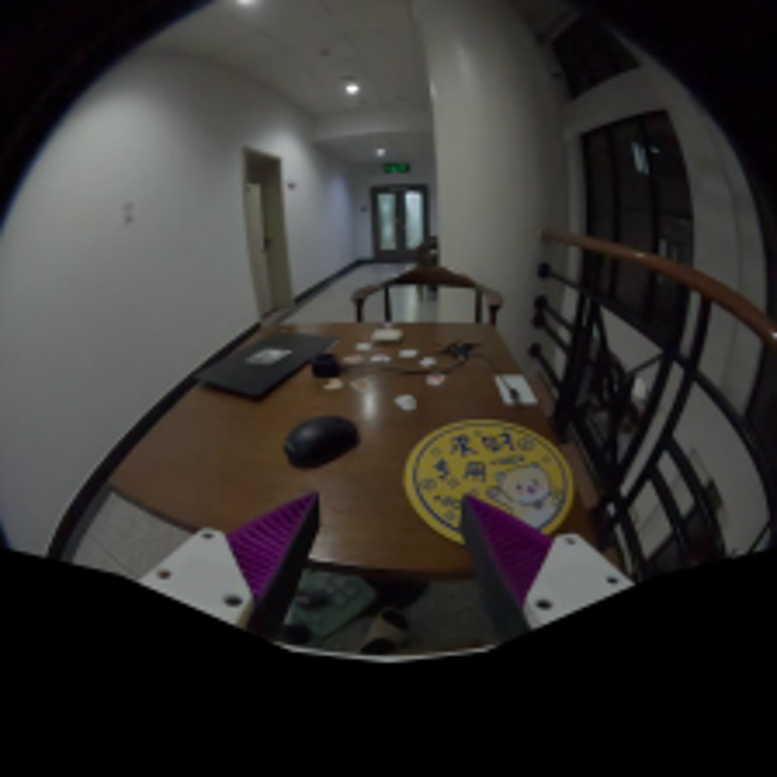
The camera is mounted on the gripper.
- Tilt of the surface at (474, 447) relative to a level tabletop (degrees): 1°
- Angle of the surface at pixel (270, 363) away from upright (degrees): 89°
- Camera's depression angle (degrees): 30°
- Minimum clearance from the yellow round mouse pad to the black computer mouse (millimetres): 77 millimeters
